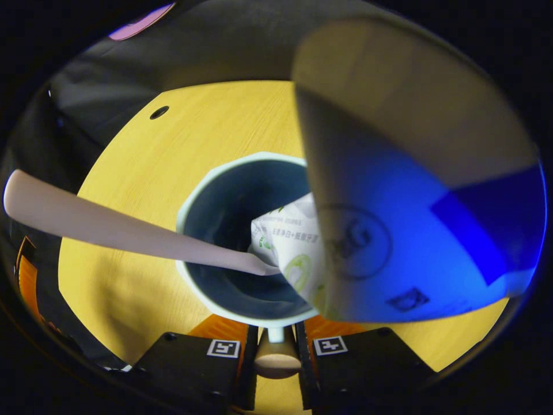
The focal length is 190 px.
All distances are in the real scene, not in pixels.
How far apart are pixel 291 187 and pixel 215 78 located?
0.435 metres

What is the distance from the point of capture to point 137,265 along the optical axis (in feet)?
0.584

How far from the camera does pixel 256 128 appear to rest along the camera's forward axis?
0.777 feet

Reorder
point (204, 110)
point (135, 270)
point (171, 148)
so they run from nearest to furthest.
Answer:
point (135, 270), point (171, 148), point (204, 110)

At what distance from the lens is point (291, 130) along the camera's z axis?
0.227 m

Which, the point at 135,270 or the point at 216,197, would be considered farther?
the point at 135,270

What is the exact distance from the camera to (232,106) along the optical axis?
0.889 feet

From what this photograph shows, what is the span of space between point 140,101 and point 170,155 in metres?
0.436

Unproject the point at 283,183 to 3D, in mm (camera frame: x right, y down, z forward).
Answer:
(4, -14, 95)

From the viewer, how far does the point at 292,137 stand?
8.70 inches

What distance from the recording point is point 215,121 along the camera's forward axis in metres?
0.258

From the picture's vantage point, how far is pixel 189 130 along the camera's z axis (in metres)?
0.260

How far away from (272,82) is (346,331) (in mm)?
432

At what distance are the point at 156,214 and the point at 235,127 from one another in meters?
0.177

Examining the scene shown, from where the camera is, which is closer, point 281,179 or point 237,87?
point 281,179

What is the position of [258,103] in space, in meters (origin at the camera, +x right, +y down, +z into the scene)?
(-0.030, -0.200, 0.265)

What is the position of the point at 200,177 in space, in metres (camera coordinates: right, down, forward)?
(-0.095, -0.043, 0.214)

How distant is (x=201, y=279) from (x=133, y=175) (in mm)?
293

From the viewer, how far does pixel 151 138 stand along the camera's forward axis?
0.900 ft

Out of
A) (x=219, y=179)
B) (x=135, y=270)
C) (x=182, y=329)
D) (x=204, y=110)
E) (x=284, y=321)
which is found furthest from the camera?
(x=204, y=110)

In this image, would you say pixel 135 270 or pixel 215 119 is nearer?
pixel 135 270

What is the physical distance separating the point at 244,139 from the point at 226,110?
10.0cm

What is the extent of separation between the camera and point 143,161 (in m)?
0.249
